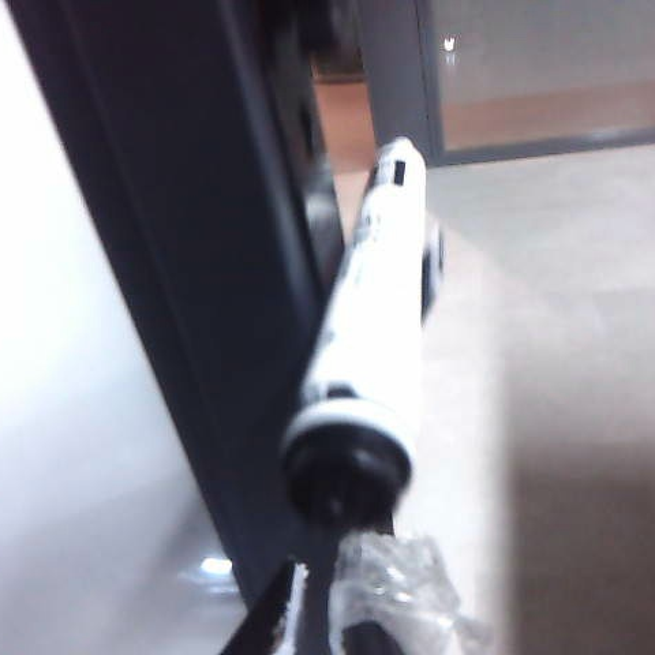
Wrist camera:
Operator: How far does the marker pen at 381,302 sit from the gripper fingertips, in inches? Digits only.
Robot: 1.6
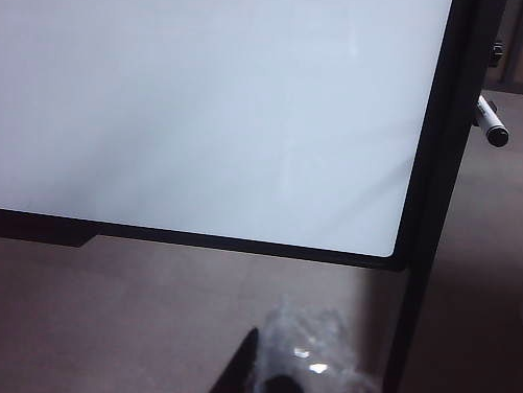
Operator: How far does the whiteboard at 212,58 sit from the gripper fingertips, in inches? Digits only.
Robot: 13.6
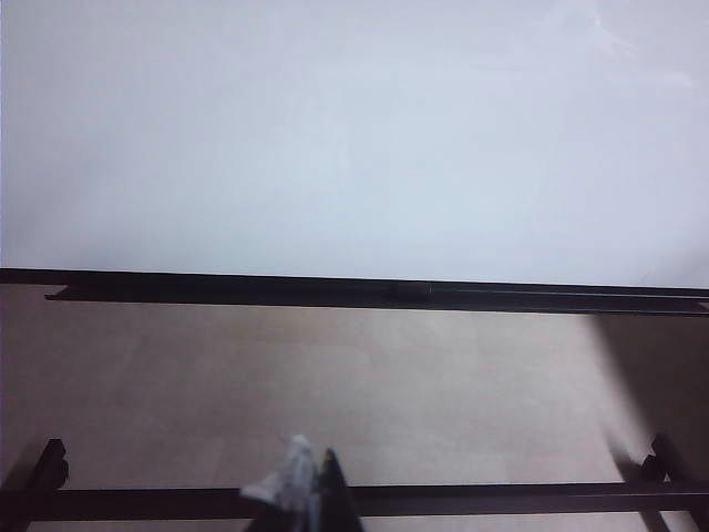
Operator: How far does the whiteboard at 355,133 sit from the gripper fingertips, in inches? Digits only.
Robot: 12.9
